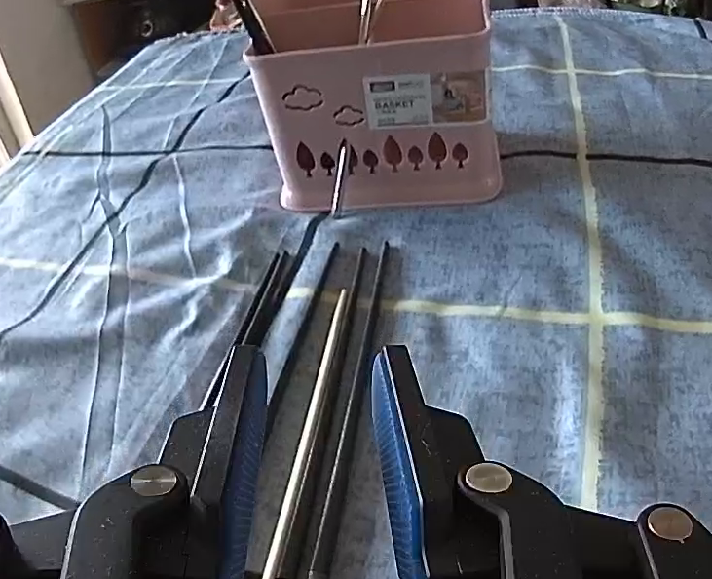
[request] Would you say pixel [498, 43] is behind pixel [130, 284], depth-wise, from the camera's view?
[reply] Yes
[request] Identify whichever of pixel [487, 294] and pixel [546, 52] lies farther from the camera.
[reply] Pixel [546, 52]
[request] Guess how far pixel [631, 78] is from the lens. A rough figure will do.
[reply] Approximately 46 cm
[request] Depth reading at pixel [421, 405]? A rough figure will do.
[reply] Approximately 10 cm
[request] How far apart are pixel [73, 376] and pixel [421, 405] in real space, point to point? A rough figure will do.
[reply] Approximately 26 cm
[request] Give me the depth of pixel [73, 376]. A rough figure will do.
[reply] Approximately 30 cm
